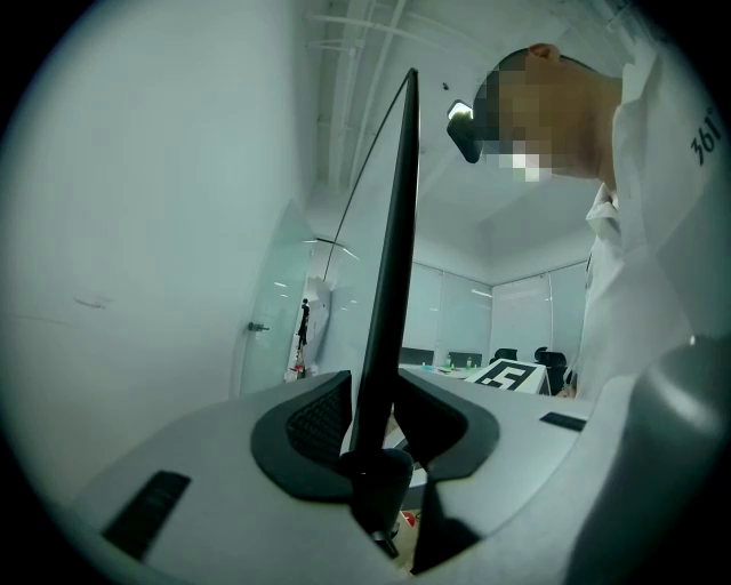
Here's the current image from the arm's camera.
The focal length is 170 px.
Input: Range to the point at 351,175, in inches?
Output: 90.6 inches
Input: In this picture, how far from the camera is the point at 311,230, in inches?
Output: 89.0 inches
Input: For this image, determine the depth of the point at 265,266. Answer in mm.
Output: 1438 millimetres
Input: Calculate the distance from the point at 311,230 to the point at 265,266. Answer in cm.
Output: 103.4 centimetres
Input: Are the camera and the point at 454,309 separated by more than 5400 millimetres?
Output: no
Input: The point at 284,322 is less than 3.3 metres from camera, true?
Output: yes
